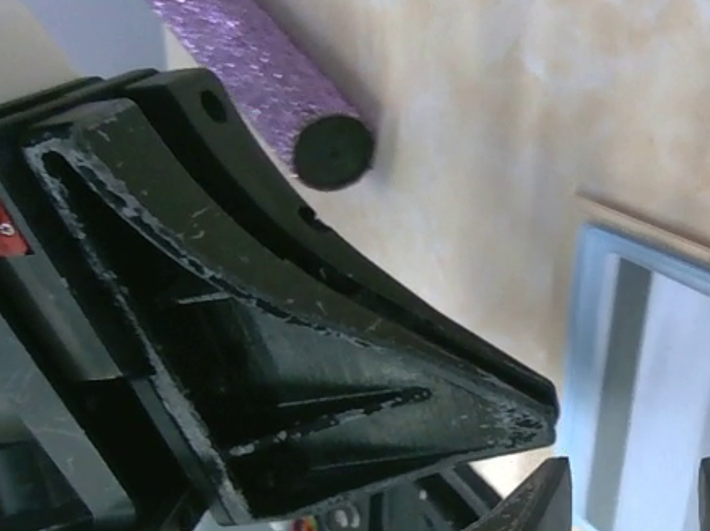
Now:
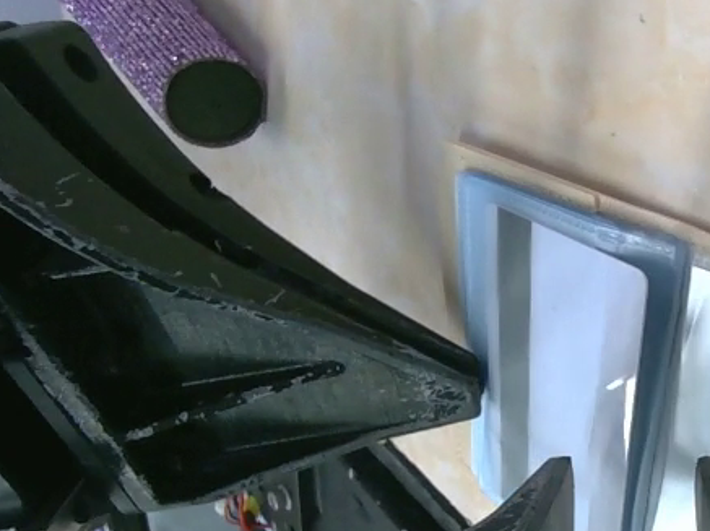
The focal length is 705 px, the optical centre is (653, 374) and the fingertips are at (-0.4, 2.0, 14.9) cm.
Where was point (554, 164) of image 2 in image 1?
[672, 224]
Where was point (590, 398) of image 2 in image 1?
[684, 430]
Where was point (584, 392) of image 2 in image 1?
[679, 424]
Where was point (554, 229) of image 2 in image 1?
[675, 279]
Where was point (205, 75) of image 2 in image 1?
[330, 129]
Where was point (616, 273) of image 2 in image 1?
out of view
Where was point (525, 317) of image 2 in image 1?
[635, 358]
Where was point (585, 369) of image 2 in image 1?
[690, 407]
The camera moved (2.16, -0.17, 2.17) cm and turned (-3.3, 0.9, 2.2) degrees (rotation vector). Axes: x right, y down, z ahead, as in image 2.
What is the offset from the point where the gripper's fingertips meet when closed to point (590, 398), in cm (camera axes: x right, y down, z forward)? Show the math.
Match in image 1: (684, 430)
Lens distortion: small
Without the rotation = (684, 430) rotated by (3.3, -0.9, -2.2) degrees = (674, 388)
Disparity in x = 674 − 590 = 84 px
Pixels from centre = 674 − 653 = 21 px
Depth = (focal length × move right − pixels from centre × move ahead) ÷ disparity = (705 × 2.16 − 21 × 2.17) ÷ 84 = (1522.8 − 45.57) ÷ 84 = 1477.23 ÷ 84 = 17.6 cm
Right of the camera = (x − centre x) × depth ÷ focal length = (590 − 653) × 17.6 ÷ 705 = -1.6 cm
Down from the camera = (y − centre y) × depth ÷ focal length = (398 − 374) × 17.6 ÷ 705 = 0.6 cm
From the fingertips = (right, down, depth) − fingertips = (-1.6, 0.6, 17.6) − (-0.4, 2.0, 14.9) = (-1.2, -1.4, 2.7) cm
Between the fingers? no
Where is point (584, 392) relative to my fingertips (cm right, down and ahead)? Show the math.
Match in image 1: (679, 424)
Lens distortion: small
Without the rotation = (679, 424) rotated by (3.3, -0.9, -2.2) degrees = (669, 382)
Disparity in x = 669 − 584 = 85 px
Pixels from centre = 669 − 653 = 16 px
Depth = (focal length × move right − pixels from centre × move ahead) ÷ disparity = (705 × 2.16 − 16 × 2.17) ÷ 85 = (1522.8 − 34.72) ÷ 85 = 1488.08 ÷ 85 = 17.5 cm
Right of the camera = (x − centre x) × depth ÷ focal length = (584 − 653) × 17.5 ÷ 705 = -1.7 cm
Down from the camera = (y − centre y) × depth ÷ focal length = (392 − 374) × 17.5 ÷ 705 = 0.4 cm
From the fingertips = (right, down, depth) − fingertips = (-1.7, 0.4, 17.5) − (-0.4, 2.0, 14.9) = (-1.3, -1.6, 2.6) cm
Between the fingers? no
